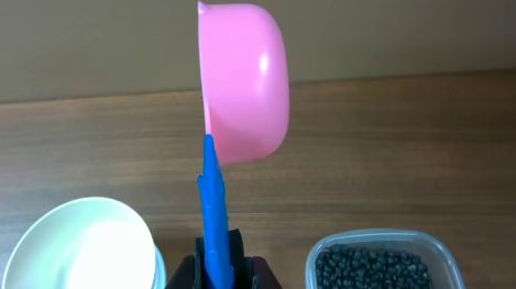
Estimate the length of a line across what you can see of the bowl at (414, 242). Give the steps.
Actual size ≈ 16.3 cm
Edges: (306, 285), (463, 285)
Apparent size = 463 - 306 = 157 px
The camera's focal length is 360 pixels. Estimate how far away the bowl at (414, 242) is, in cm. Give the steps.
Distance from the camera = focal length × actual size / apparent size = 360 × 16.3 / 157 = 37.4 cm
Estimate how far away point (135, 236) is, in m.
0.438
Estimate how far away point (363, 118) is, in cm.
57.9
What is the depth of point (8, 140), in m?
0.614
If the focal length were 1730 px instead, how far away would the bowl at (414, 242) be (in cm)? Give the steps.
Distance from the camera = focal length × actual size / apparent size = 1730 × 16.3 / 157 = 179.6 cm
